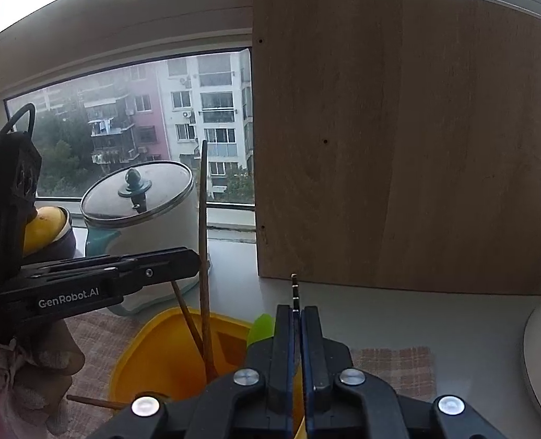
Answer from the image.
Input: Camera distance of the surface at [406, 295]? Give it in cm.
Output: 43.2
Input: Does the surface at [466, 264] fall at a range of less than 100 centimetres from the camera? Return a boolean.
Output: true
Input: Camera distance of the surface at [229, 128]? Give it in cm.
Output: 52.8
Input: Give me the depth of the surface at [327, 384]. Give it in cm.
Output: 7.4
Input: Judging from the image, how far is the surface at [229, 128] from the surface at [156, 267]? Give it in cm.
Output: 38.6
Input: From the camera's point of view, how much farther is the surface at [536, 87] than the surface at [156, 267]? Give it in cm.
Output: 8.6
Input: Can you measure the surface at [536, 87] to the surface at [220, 234]? Give it in cm.
Output: 55.5
